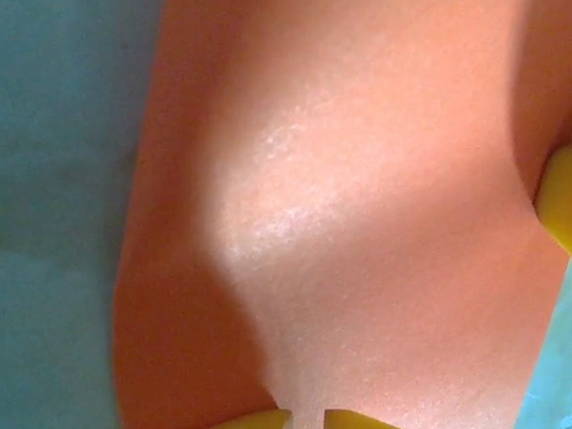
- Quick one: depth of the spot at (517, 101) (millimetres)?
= 91
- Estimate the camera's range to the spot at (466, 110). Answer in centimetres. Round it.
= 9
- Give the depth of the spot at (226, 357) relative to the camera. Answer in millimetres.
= 79
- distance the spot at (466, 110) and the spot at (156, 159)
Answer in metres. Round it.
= 0.05
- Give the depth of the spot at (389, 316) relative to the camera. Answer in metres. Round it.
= 0.09
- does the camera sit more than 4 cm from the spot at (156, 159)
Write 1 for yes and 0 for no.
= 1
